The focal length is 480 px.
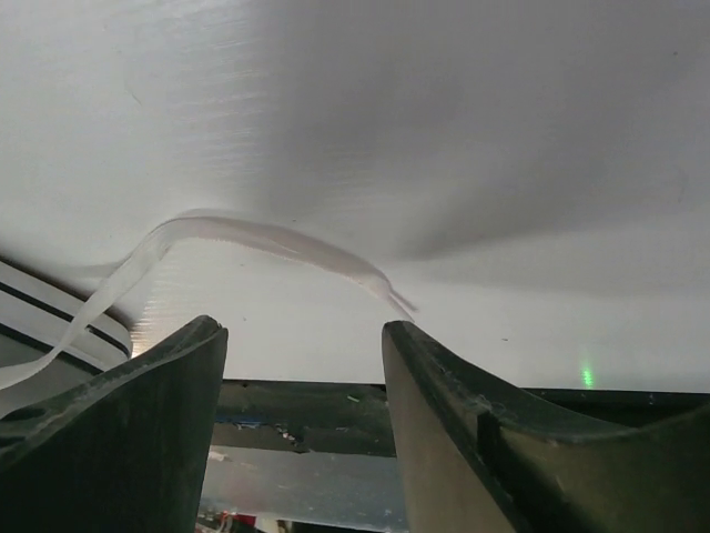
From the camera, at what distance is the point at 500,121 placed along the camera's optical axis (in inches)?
4.59

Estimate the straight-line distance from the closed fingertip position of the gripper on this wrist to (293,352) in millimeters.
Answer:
92

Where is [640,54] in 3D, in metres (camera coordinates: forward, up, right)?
(0.101, 0.043, 0.057)

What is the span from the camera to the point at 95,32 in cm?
10.4

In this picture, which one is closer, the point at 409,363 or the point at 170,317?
the point at 409,363

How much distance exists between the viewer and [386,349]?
0.480 feet

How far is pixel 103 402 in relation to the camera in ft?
0.245

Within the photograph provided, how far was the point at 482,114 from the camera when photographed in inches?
4.54

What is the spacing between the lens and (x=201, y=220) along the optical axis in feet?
0.517

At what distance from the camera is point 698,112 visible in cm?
11.1

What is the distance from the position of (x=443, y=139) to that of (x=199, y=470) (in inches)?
4.05

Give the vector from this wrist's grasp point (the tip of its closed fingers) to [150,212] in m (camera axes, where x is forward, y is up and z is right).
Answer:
(0.008, 0.036, -0.053)

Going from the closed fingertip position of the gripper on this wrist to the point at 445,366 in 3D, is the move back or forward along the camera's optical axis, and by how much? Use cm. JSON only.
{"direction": "back", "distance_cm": 4.8}

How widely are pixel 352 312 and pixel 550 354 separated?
0.087 metres

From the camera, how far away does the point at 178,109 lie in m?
0.121

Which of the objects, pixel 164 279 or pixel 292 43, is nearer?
pixel 292 43

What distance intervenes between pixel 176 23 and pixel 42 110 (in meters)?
0.053

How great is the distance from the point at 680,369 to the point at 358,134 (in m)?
0.175

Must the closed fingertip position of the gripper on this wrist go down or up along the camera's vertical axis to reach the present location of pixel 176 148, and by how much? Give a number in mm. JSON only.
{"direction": "up", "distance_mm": 51}

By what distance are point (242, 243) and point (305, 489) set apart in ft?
1.383

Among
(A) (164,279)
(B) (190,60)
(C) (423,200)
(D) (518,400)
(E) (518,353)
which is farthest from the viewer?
(E) (518,353)

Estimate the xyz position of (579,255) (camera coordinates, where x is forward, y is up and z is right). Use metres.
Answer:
(0.154, 0.003, 0.069)

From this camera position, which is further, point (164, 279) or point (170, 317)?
point (170, 317)

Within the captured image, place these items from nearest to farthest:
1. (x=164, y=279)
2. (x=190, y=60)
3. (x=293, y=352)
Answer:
1. (x=190, y=60)
2. (x=164, y=279)
3. (x=293, y=352)

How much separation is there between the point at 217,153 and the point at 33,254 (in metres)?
0.112

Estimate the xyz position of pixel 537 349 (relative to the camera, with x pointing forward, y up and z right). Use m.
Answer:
(0.207, -0.034, 0.075)

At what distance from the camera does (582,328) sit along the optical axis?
0.622ft
